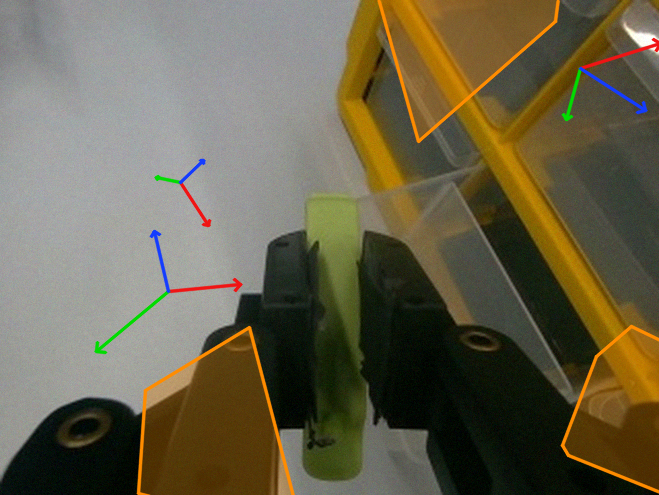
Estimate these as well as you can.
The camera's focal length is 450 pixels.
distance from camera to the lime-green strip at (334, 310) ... 9 cm
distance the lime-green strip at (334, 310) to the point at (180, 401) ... 3 cm
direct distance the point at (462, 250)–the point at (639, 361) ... 9 cm
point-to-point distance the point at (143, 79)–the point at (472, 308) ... 30 cm
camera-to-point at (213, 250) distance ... 30 cm
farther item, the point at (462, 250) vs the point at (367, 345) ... the point at (462, 250)
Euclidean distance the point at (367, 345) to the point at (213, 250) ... 23 cm
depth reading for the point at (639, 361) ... 19 cm
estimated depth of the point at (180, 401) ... 7 cm
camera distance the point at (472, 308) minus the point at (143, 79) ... -10 cm
